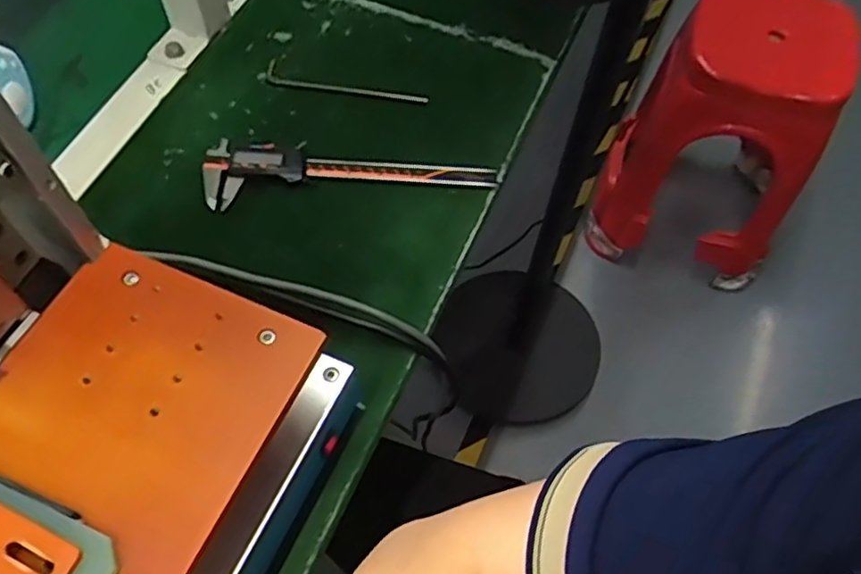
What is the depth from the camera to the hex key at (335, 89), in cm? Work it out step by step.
Opposite edges: (265, 70), (423, 106)
Physical size across the line of sight ~ 14.2 cm
Apparent size = sqrt((423 - 265)**2 + (106 - 70)**2) = 162 px
Focal length ~ 640 px
Depth = focal length * physical size / apparent size = 640 * 14.2 / 162 = 56.1 cm
